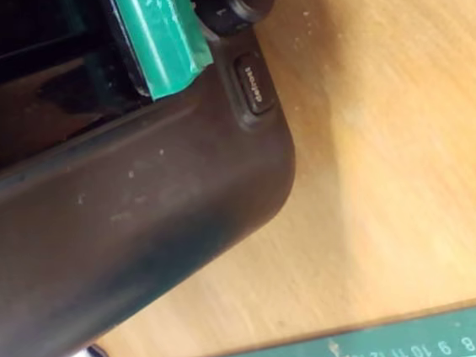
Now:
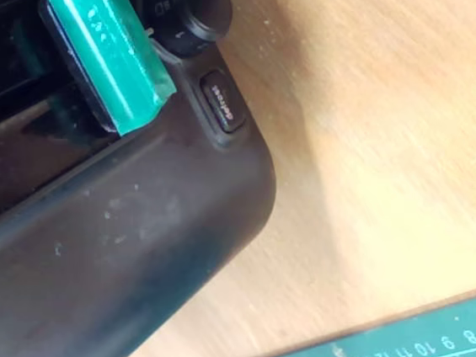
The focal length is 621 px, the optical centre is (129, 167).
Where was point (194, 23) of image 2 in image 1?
[236, 1]
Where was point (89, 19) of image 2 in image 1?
out of view
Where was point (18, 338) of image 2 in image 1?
[34, 275]
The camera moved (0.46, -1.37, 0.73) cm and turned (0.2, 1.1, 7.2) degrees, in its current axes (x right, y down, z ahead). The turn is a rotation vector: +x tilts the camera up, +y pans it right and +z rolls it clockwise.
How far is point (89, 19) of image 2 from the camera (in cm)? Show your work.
Match in image 1: out of view, so can't triangulate
Depth ≈ 21.9 cm
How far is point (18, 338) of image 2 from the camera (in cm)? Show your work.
Match in image 1: (34, 275)
Lens distortion: small
Corrected for the turn = (34, 275) rotated by (-0.2, -1.1, -7.2) degrees = (36, 289)
Shift in y = 289 - 338 = -49 px
Pixels from centre = 289 - 167 = 122 px
Depth = (focal length * move down - pixels from centre * move ahead) / shift = (621 * (-1.37) - 122 * 0.73) / (-49) = (-850.77 - 89.06) / (-49) = -939.83 / (-49) = 19.2 cm
